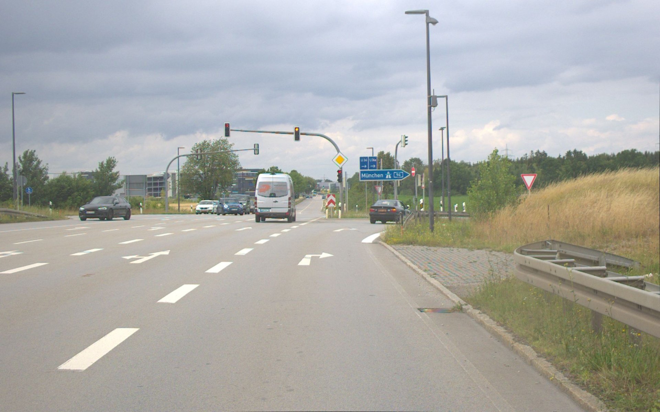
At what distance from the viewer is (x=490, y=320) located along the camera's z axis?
13840mm

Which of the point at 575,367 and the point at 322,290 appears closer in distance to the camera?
the point at 575,367

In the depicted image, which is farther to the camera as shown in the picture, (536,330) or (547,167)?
(547,167)

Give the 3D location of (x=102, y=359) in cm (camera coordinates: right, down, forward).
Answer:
(-210, 147, 1101)

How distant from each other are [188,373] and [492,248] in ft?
75.3

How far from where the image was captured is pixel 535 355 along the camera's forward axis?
10.7 m

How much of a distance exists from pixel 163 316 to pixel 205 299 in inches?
97.5

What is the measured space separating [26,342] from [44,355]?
3.32 ft

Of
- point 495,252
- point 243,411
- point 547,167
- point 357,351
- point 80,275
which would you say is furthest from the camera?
point 547,167

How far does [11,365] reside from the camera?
10.5 metres

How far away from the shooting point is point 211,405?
8.73m

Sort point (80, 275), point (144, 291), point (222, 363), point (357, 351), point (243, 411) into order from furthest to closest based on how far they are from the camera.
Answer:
point (80, 275) → point (144, 291) → point (357, 351) → point (222, 363) → point (243, 411)

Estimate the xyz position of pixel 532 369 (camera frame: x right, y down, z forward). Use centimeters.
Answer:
(180, 147, 1035)

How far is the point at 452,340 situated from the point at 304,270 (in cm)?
1145

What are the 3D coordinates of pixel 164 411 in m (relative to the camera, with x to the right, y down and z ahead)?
(-1.17, 1.49, 8.42)

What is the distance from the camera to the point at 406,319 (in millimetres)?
14902

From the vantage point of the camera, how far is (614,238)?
28.0m

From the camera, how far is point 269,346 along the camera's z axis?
1214 cm

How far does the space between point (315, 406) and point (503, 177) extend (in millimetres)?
38265

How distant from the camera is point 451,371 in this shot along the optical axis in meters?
10.4

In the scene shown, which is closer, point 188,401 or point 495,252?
point 188,401

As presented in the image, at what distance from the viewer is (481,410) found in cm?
857

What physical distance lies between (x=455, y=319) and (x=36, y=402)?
7307 millimetres
